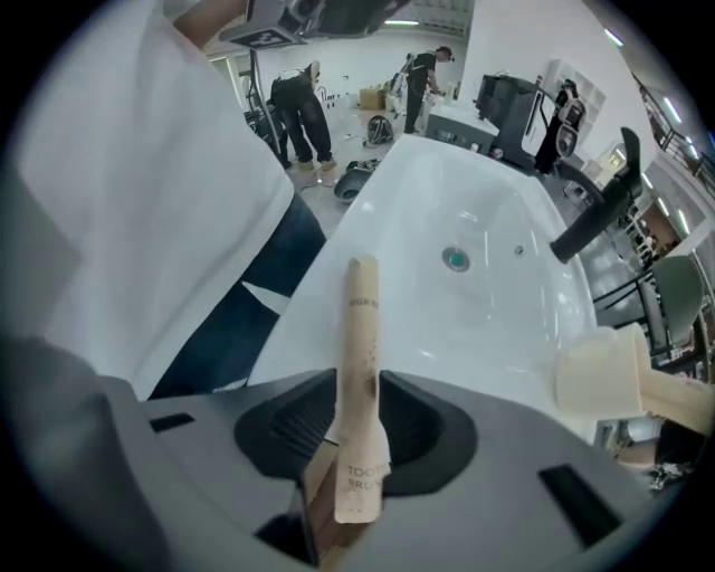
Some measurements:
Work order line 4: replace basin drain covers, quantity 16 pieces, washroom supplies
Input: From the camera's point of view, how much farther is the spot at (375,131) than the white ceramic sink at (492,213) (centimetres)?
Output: 161.6
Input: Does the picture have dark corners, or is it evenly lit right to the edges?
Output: The corners are black, because the wide lens gives a rounded view that fades out at the edges.
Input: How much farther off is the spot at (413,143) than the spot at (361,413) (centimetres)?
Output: 22.2
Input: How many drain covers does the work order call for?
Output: The work order calls for 16 pieces.
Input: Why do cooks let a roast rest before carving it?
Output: Resting helps the meat hold on to its juices, so less runs out when it is sliced.
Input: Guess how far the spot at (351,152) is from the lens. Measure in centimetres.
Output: 189.5
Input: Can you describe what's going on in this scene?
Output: A gripper is holding a slim beige packet marked as a toothbrush in front of a white basin with a black tap. Someone in a white top is close by on the left, and other people are standing or bending over in the bright room behind. A cream cup-like object is at the right side of the basin.
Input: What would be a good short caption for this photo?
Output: Gripper holding a wrapped toothbrush by a white basin
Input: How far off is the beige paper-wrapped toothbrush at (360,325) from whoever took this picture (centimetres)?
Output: 12.3
